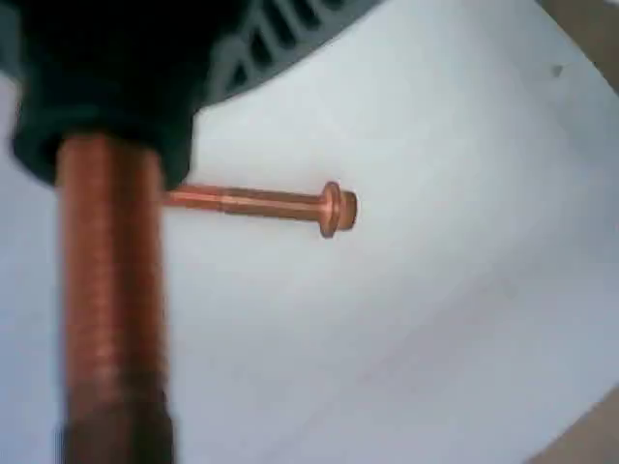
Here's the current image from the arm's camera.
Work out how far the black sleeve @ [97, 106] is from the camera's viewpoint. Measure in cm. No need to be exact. 7 centimeters
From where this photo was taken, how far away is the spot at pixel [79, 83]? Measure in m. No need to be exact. 0.07 meters
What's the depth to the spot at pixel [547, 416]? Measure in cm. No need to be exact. 25 centimeters
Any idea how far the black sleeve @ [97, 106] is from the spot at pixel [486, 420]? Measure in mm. 264 millimeters
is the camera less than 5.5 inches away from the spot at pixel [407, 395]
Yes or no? no
